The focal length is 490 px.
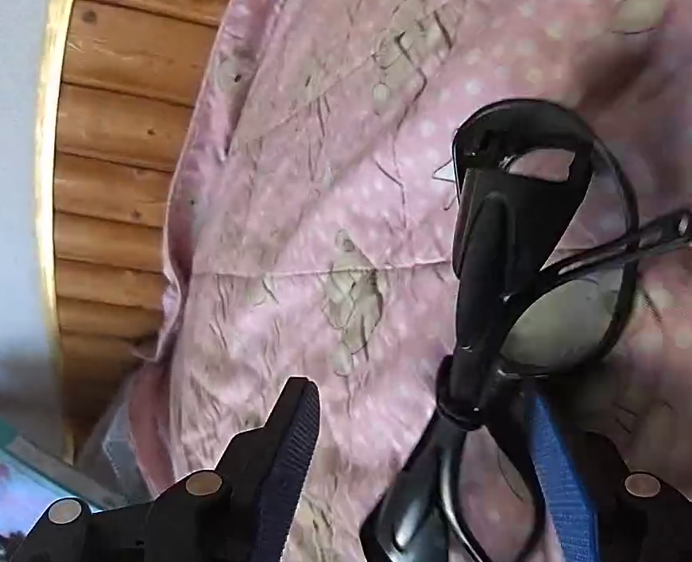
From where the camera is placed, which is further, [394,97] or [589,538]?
[394,97]

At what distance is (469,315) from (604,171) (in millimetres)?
49

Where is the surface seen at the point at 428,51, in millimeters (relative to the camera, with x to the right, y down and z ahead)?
(33, -97, 189)

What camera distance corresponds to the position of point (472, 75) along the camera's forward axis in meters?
0.16

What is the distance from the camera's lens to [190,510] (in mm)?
73

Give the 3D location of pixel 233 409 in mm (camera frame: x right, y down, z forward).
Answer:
(-102, 114, 419)

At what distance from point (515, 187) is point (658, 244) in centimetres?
3.2

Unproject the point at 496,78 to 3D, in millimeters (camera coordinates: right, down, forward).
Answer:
(48, -67, 147)

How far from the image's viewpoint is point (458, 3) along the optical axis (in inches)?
6.76

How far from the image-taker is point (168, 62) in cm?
42.2

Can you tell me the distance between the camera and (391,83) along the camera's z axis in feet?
0.71

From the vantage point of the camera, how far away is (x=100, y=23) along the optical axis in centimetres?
37.0

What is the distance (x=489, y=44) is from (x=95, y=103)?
0.43 metres

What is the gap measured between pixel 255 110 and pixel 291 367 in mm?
250

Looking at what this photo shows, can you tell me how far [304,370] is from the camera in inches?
10.86

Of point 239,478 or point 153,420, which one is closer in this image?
point 239,478

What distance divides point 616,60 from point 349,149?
162 millimetres

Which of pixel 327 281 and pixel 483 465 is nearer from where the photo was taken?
pixel 483 465

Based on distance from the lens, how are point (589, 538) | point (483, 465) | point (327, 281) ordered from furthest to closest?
point (327, 281) > point (483, 465) > point (589, 538)

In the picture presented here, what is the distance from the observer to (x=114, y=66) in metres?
0.41

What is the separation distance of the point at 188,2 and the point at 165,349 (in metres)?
0.53

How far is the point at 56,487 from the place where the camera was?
0.73 m

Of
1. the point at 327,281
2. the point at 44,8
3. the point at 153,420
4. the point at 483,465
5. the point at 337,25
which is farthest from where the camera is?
the point at 153,420
